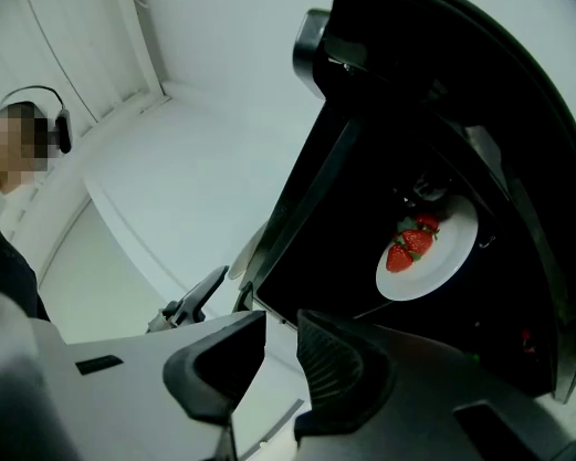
i need the depth for the surface at (x=137, y=186)
[cm] 81.6
Is the surface at (x=142, y=290) located more distant from the camera compared to the surface at (x=150, y=146)? no
What's the distance from my viewpoint to the surface at (x=242, y=123), in cm? 99.7
